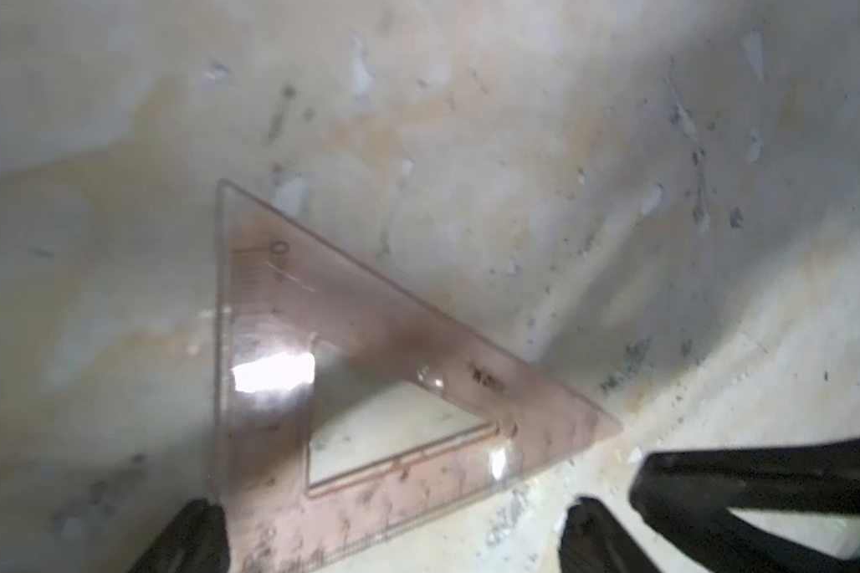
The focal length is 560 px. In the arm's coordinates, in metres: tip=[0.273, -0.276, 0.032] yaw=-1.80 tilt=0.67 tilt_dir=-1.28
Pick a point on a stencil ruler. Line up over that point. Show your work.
Stencil ruler: at (298, 297)
Spot straight below the gripper: (341, 462)
Gap right in the picture ≈ -0.009 m
Gap up in the picture ≈ 0.035 m
Picture right, in the arm's axes = (cos(yaw), sin(yaw)) = (cos(-1.80), sin(-1.80)) = (-0.227, -0.974)
Picture up, in the arm's axes = (-sin(yaw), cos(yaw)) = (0.974, -0.227)
Move = gap right × picture right + gap up × picture up = -0.009 × (-0.227, -0.974) + 0.035 × (0.974, -0.227) = (0.036, 0.001) m
New position = tip + move = (0.273, -0.276) + (0.036, 0.001) = (0.309, -0.275) m
Length of the move = √(0.036² + 0.001²) = 0.036 m
Already lined up (within 0.02 m)? 0.036 ≥ 0.02, so no
